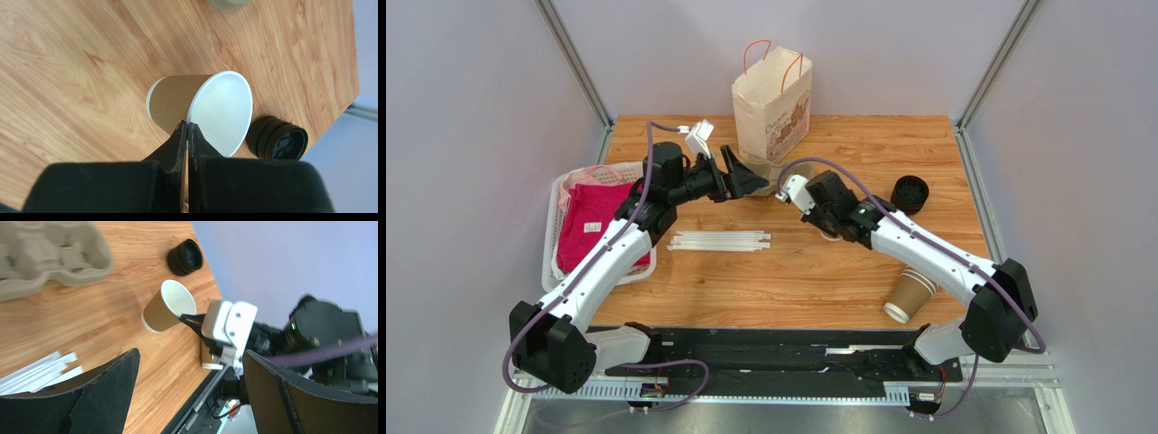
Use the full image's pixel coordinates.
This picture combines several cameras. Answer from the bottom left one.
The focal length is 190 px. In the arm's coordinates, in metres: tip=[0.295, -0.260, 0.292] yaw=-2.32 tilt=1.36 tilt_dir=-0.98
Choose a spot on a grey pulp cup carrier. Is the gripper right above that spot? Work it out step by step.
Grey pulp cup carrier: at (48, 256)
Where the gripper would land: (72, 382)
Gap right in the image: about -0.092 m
Gap up in the image: about 0.163 m
Image right, in the arm's axes = (cos(yaw), sin(yaw)) = (cos(-2.32), sin(-2.32)) = (-0.681, -0.732)
Image up, in the arm's axes = (-sin(yaw), cos(yaw)) = (0.732, -0.681)
Move = gap right * image right + gap up * image up = -0.092 * (-0.681, -0.732) + 0.163 * (0.732, -0.681) = (0.182, -0.044) m
Target = tip + move = (0.295, -0.260) + (0.182, -0.044) = (0.477, -0.304) m
Distance to move = sqrt(0.182^2 + (-0.044)^2) = 0.187 m
Lined up (within 0.02 m)? 0.187 >= 0.02, so no
